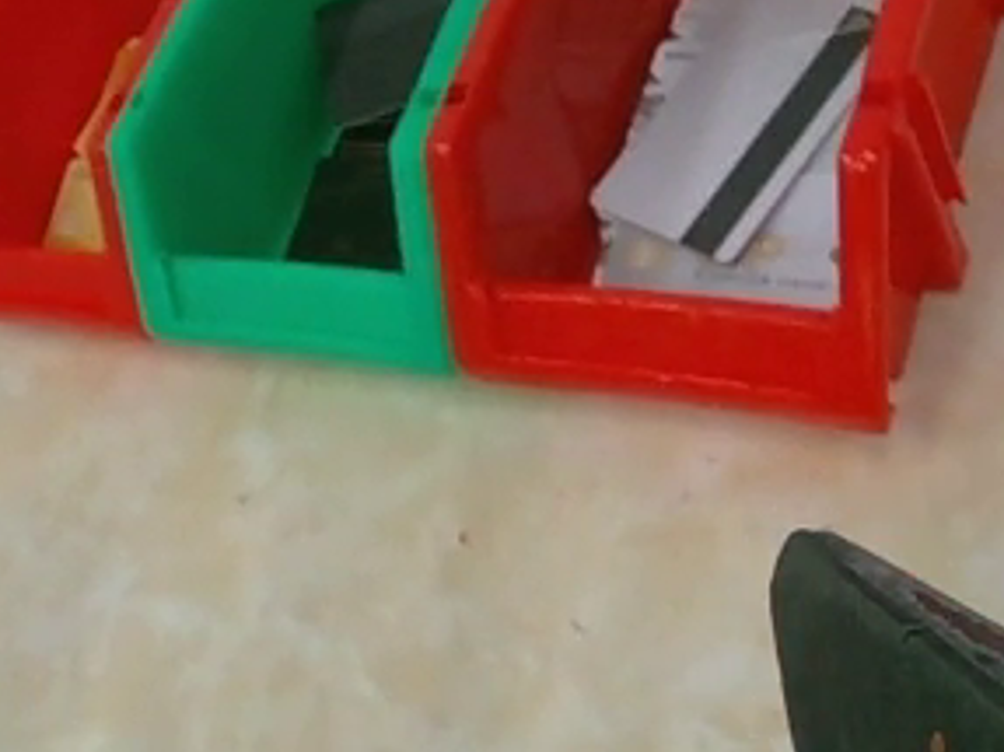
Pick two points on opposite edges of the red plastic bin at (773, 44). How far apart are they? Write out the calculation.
Real size ~ 12.9 cm
Endpoints: (491, 7), (984, 72)
Size in pixels = sqrt((984 - 491)**2 + (72 - 7)**2) = 497 px
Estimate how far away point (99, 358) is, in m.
0.551
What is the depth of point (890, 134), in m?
0.329
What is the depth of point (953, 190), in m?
0.359
